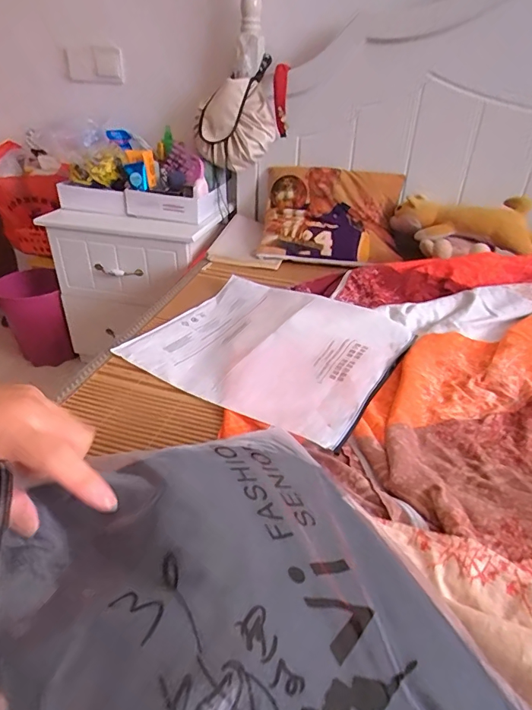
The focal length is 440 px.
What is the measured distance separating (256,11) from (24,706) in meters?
1.44

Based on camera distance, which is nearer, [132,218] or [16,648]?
[16,648]

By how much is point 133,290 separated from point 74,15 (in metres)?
0.87

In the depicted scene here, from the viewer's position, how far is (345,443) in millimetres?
576

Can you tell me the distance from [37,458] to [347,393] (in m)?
0.46

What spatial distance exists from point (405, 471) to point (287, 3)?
1288 mm

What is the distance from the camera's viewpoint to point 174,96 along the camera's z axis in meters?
1.29

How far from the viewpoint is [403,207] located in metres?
1.16

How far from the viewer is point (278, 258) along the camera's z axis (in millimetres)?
1110

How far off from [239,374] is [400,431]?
25.7 cm

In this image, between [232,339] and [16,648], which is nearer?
[16,648]

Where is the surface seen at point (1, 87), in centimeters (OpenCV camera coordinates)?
(-86.3, -87.5, 144.6)

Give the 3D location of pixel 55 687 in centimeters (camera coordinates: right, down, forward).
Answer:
(-8.8, 14.0, 18.6)

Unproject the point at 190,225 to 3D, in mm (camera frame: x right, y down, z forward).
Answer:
(-203, -348, 1191)

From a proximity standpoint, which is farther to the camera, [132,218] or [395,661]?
[132,218]

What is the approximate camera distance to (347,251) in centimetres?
112.9

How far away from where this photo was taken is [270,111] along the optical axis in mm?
1194

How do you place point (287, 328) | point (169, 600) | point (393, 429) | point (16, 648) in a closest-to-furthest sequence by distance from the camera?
point (16, 648) → point (169, 600) → point (393, 429) → point (287, 328)

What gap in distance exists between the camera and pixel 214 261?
3.700ft

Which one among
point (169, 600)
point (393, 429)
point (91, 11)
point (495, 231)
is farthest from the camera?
point (91, 11)

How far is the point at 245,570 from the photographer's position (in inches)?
9.99

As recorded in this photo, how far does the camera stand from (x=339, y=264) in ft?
3.57

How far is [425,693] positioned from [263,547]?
0.378 ft
